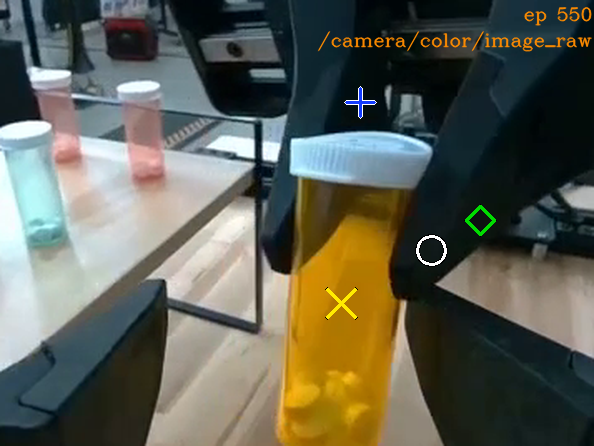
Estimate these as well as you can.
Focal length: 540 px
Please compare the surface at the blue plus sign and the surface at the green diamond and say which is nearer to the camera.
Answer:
the surface at the green diamond
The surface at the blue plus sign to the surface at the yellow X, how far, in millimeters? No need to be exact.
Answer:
roughly 61 mm
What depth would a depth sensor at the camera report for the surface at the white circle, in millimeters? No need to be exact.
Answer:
roughly 99 mm
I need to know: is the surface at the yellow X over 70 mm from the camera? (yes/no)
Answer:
yes
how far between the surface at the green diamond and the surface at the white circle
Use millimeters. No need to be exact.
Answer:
roughly 14 mm
